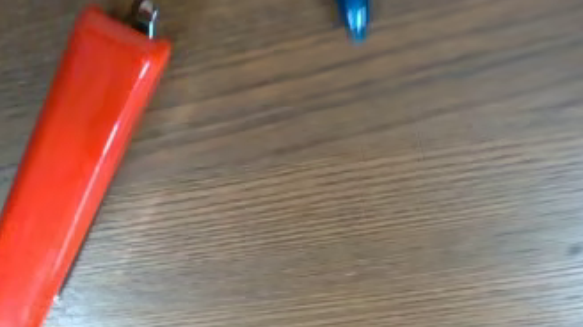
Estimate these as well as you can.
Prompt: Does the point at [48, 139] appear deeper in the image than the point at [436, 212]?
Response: no

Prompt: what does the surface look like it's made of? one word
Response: Wood

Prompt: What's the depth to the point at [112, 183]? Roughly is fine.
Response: 18 cm

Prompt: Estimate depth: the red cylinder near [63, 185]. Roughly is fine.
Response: 14 cm

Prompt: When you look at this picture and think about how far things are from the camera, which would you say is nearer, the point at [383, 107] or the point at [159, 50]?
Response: the point at [159, 50]

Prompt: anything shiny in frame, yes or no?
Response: Yes, the red object is glossy.

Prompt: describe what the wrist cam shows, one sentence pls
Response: A long glossy red object with a metal piece at its end lies on a brown wood-grain surface, with a small blue tip poking in at the top edge.

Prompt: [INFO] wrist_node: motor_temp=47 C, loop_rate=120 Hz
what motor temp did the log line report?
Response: The motor temp was 47 C.

